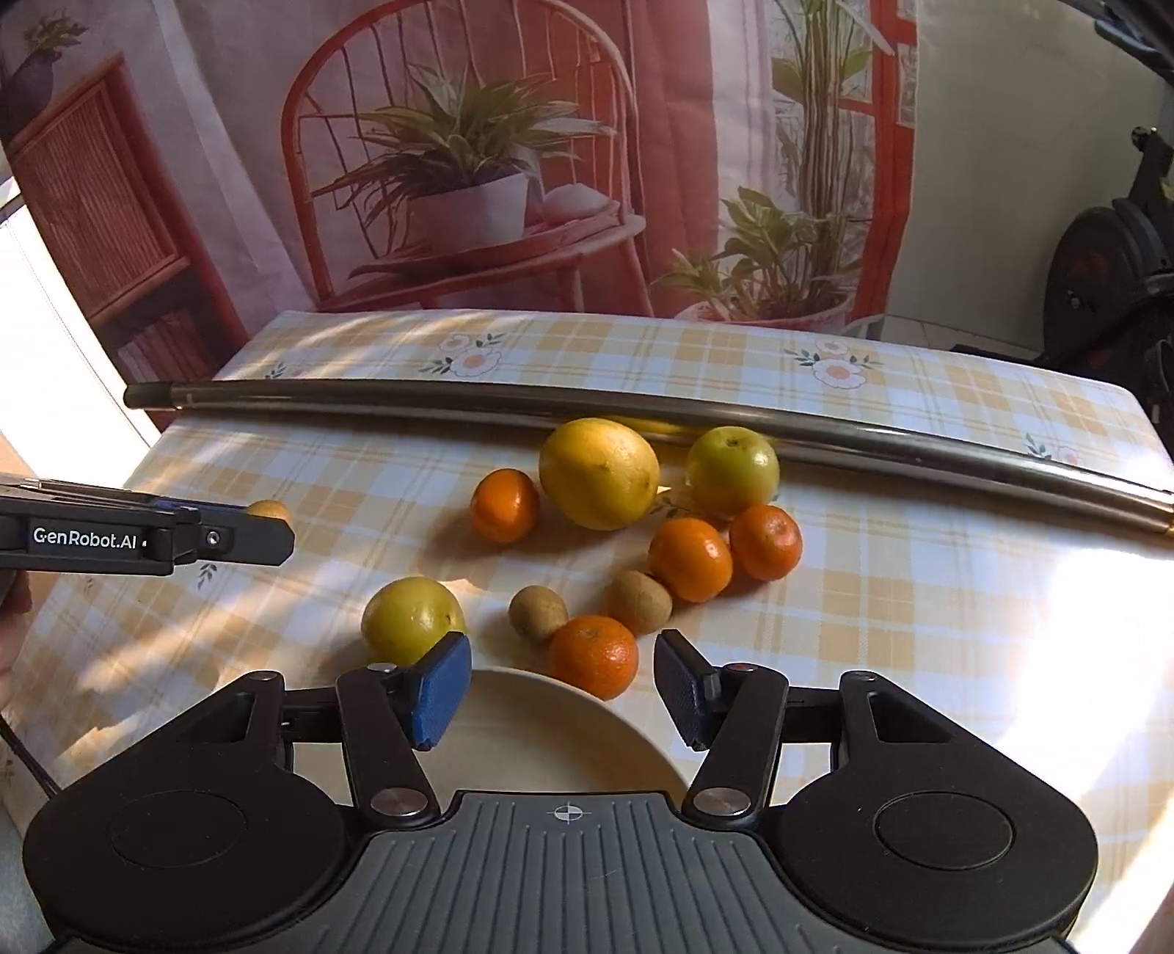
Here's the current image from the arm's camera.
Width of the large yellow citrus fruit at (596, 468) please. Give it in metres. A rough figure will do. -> 0.06 metres
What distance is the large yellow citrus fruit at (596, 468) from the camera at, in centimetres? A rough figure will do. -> 25 centimetres
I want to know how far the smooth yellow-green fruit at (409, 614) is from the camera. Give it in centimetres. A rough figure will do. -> 22 centimetres
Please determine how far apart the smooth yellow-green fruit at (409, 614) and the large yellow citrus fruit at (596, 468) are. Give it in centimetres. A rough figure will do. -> 10 centimetres
